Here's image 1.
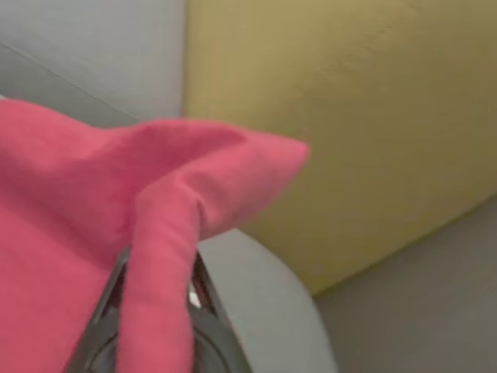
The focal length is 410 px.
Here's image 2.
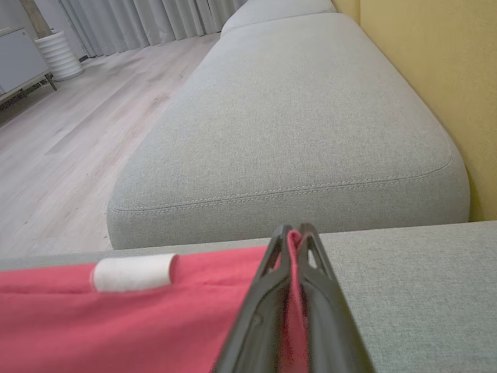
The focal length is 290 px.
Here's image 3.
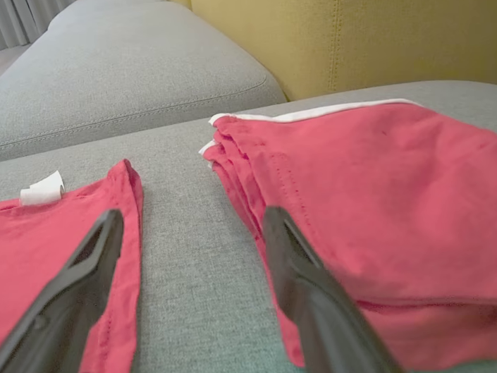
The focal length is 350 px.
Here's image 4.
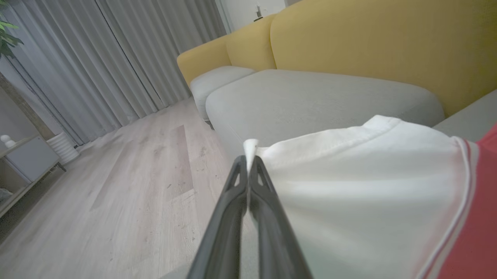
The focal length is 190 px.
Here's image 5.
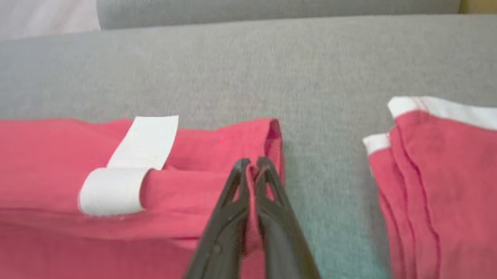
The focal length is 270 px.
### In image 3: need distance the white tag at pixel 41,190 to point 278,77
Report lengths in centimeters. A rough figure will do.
48

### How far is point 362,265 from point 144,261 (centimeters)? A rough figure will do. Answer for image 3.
10

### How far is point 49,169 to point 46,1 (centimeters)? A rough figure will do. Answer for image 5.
138

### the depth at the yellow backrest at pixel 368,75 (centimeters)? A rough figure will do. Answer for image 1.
43

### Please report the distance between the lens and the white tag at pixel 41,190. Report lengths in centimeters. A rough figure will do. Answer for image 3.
21

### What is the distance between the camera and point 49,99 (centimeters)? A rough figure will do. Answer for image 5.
24

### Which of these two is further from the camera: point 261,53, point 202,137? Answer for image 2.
point 261,53

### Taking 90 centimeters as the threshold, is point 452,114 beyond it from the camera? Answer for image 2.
No.

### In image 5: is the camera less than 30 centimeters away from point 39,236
Yes.

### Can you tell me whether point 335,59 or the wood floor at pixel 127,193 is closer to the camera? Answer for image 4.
point 335,59

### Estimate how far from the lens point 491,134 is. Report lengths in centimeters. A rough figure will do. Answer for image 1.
49

